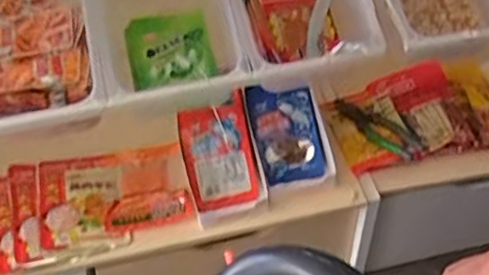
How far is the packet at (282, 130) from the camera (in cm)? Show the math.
Endpoints: (258, 86), (282, 185)
Physical size ≈ 18.5 cm
Size in the image = sqrt((282 - 258)^2 + (185 - 86)^2) = 102 px
Focal length ≈ 610 px
Distance from the camera = focal length * physical size / size in the image = 610 * 18.5 / 102 = 110.6 cm
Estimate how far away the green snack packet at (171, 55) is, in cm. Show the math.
Endpoints: (127, 57), (210, 40)
Physical size ≈ 13.4 cm
Size in the image = sqrt((210 - 127)^2 + (57 - 40)^2) = 85 px
Distance from the camera = focal length * physical size / size in the image = 610 * 13.4 / 85 = 96.2 cm
